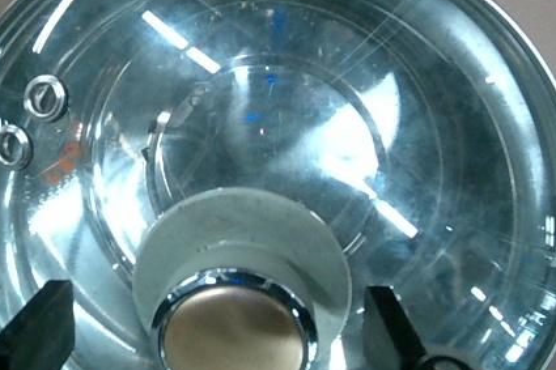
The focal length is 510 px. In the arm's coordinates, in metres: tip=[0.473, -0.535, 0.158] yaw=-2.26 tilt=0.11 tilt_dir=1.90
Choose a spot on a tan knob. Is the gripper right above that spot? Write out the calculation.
Tan knob: pixel (230, 336)
Going straight down, the gripper lands at: (219, 313)
Offset right in the image ≈ 0.007 m
Offset up in the image ≈ 0.011 m, after correcting for the viewing angle (in raw pixels, the point is below the landing spot)
Image right, in the arm's axes = (cos(yaw), sin(yaw)) = (cos(-2.26), sin(-2.26)) = (-0.636, -0.772)
Image up, in the arm's axes = (-sin(yaw), cos(yaw)) = (0.772, -0.636)
Move = offset right · image right + offset up · image up = 0.007 · (-0.636, -0.772) + 0.011 · (0.772, -0.636) = (0.004, -0.012) m
New position = tip + move = (0.473, -0.535) + (0.004, -0.012) = (0.477, -0.547) m
Distance to move = √(0.004² + (-0.012)²) = 0.013 m
Lined up (within 0.02 m)? 0.013 < 0.02, so yes
